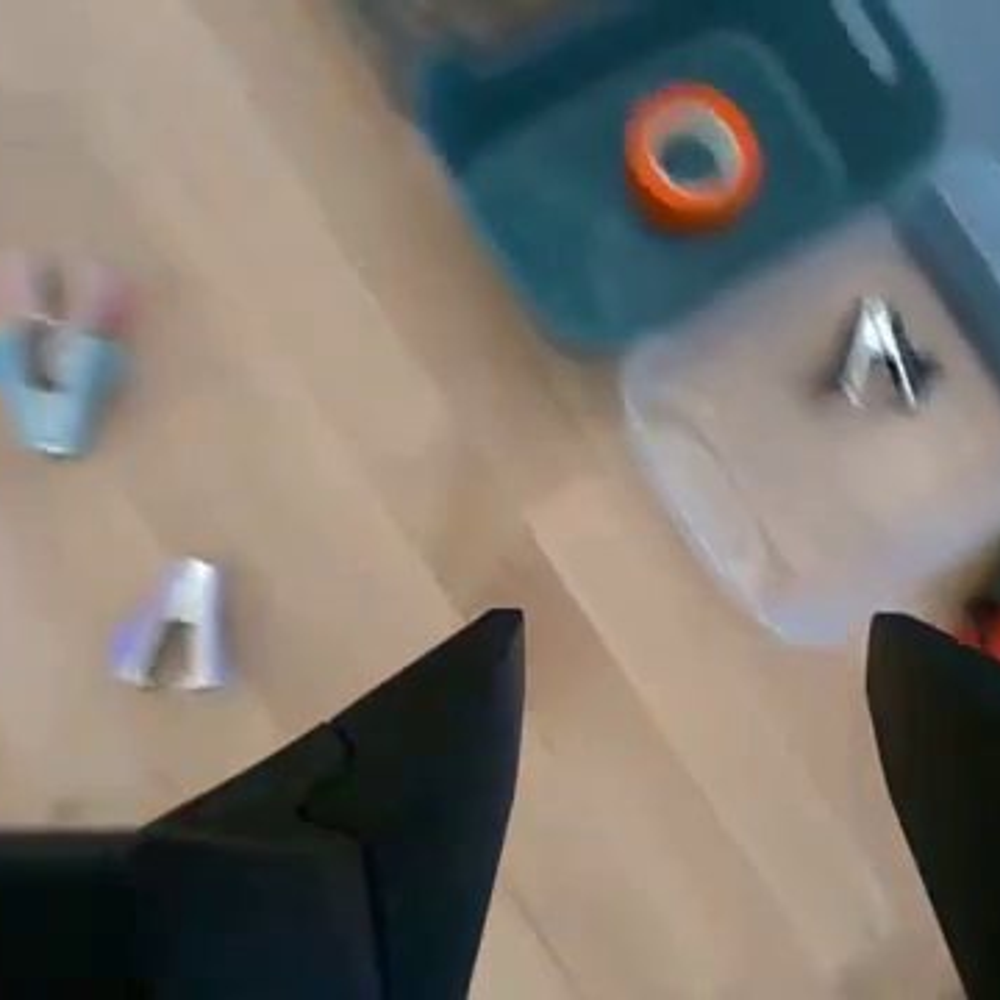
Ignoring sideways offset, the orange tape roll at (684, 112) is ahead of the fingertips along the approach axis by 36.5 cm.
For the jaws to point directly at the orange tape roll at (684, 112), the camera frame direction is up.
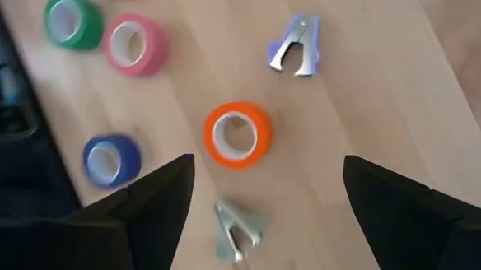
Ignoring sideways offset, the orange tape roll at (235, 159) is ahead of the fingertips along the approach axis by 11.8 cm.
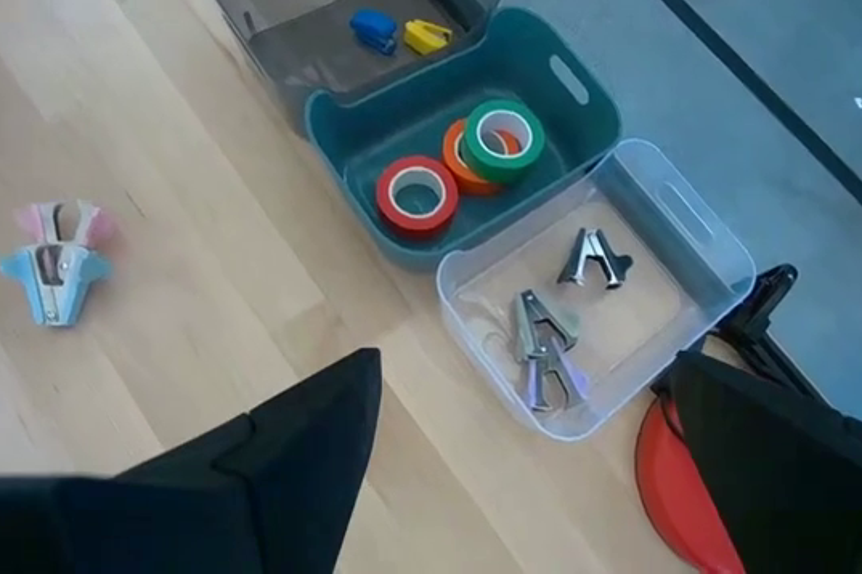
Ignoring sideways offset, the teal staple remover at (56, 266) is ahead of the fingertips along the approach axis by 23.2 cm.
